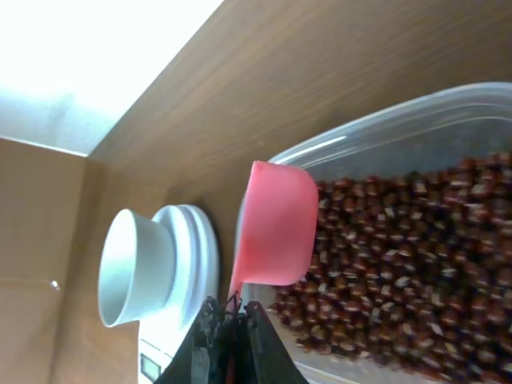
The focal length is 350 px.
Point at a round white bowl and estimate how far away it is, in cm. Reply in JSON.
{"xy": [139, 255], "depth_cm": 31.9}
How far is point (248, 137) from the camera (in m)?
0.360
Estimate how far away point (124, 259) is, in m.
0.412
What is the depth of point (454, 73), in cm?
19.5
